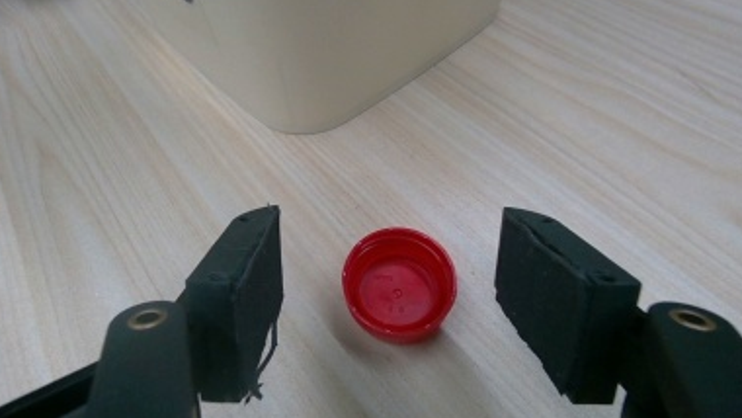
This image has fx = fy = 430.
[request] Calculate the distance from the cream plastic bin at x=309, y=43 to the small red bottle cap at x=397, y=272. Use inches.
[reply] 3.0 inches.
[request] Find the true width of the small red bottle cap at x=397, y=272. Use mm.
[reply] 33 millimeters.
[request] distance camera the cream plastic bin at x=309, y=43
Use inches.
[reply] 5.3 inches.
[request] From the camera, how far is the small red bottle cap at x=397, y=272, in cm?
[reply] 13.1 centimeters.
